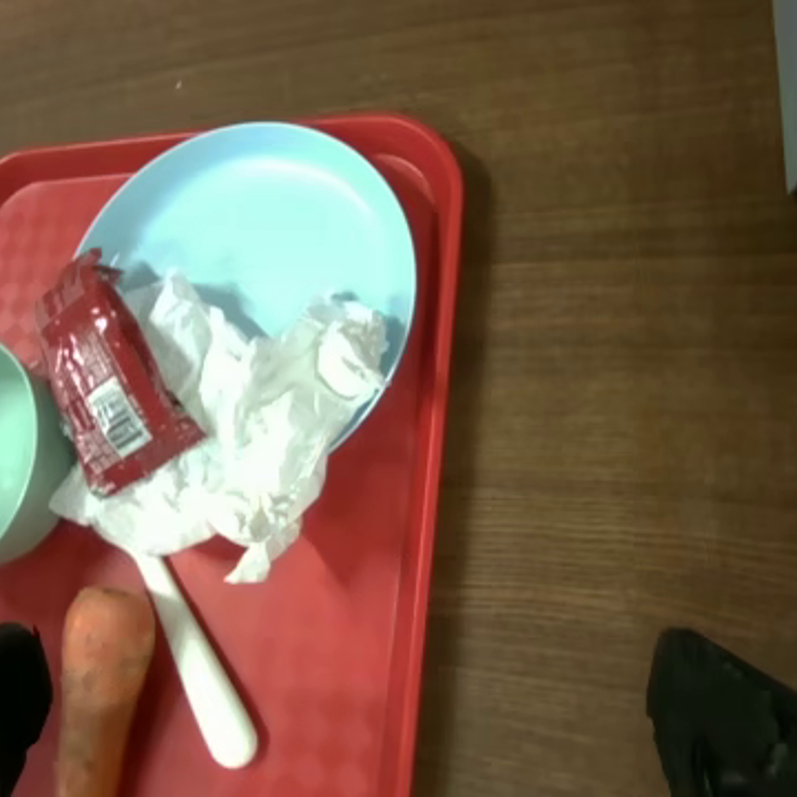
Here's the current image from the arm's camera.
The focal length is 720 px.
between the red wrapper @ (131, 423) and the pale blue plate @ (264, 211) which is further from camera
Answer:
the pale blue plate
Does a 25 millimetres opening suffice to grasp the red wrapper @ (131, 423) across its width? (Y/N)
Answer:
N
What's the depth of the red tray @ (317, 632) in this frame (millimeters)?
Answer:
303 millimetres
Measure the straight-line distance from the pale blue plate @ (264, 211) to the red tray @ (317, 632). Use millimeters.
Answer:
202 millimetres
